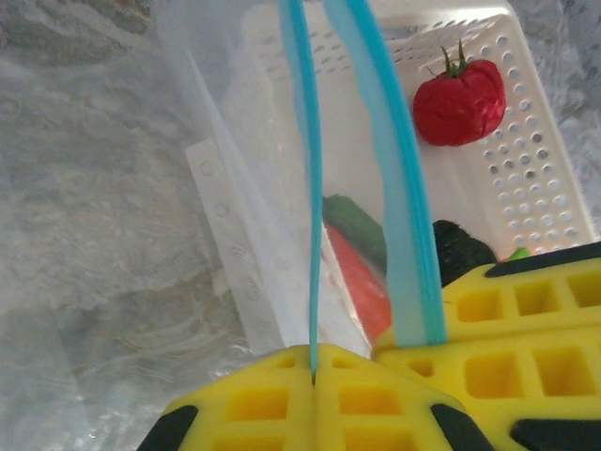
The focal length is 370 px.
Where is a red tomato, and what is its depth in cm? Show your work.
Position in the image: (460, 102)
Edge pixels: (426, 81), (500, 124)
Apparent size = sqrt((500 - 426)^2 + (124 - 81)^2) = 86 px
Physical size: about 7.1 cm
Depth = focal length * physical size / apparent size = 370 * 7.1 / 86 = 30.5 cm
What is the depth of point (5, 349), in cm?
18.5
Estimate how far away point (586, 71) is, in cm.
52.8
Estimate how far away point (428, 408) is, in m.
0.06
